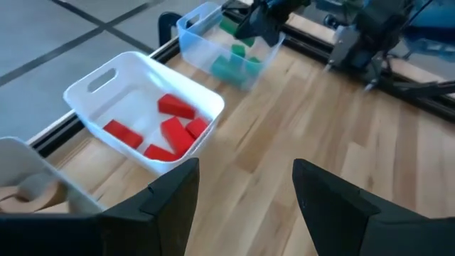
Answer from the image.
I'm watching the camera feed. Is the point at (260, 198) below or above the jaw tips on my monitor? below
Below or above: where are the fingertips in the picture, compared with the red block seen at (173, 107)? below
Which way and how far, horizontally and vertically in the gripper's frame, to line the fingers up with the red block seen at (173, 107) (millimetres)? 108 mm left, then 42 mm down
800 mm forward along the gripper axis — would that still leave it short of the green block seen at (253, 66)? no
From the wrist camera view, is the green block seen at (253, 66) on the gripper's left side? no
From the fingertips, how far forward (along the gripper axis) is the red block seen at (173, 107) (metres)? 0.291 m
